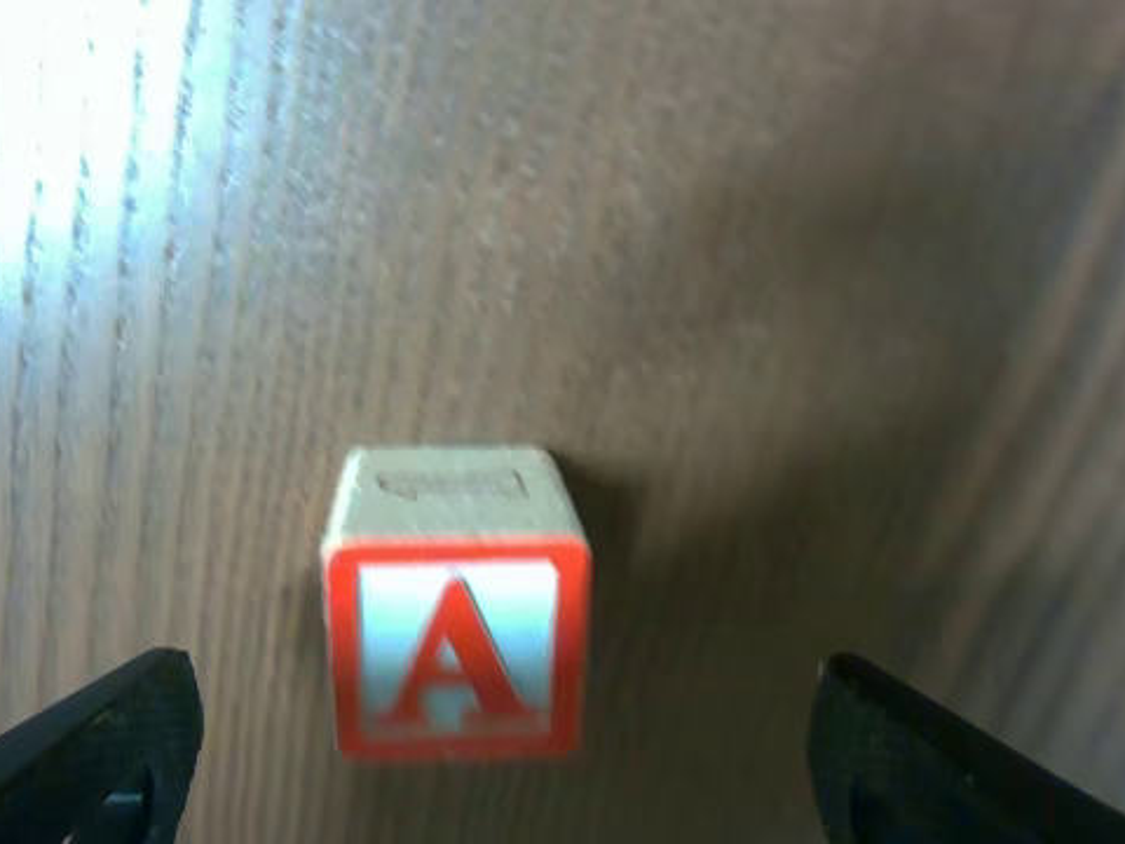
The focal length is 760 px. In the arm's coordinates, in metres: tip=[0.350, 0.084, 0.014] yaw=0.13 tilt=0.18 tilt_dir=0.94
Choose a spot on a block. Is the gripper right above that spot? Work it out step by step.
Block: pixel (453, 549)
Where the gripper would land: (490, 693)
Gap right in the picture ≈ -0.004 m
Gap up in the picture ≈ 0.021 m
Picture right, in the arm's axes = (cos(yaw), sin(yaw)) = (cos(0.13), sin(0.13)) = (0.992, 0.130)
Picture up, in the arm's axes = (-sin(yaw), cos(yaw)) = (-0.130, 0.992)
Move = gap right * picture right + gap up * picture up = -0.004 * (0.992, 0.130) + 0.021 * (-0.130, 0.992) = (-0.007, 0.020) m
Goal = tip + move = (0.350, 0.084) + (-0.007, 0.020) = (0.343, 0.104) m
Distance to move = sqrt((-0.007)^2 + 0.020^2) = 0.021 m
Lined up (within 0.02 m)? 0.021 >= 0.02, so no
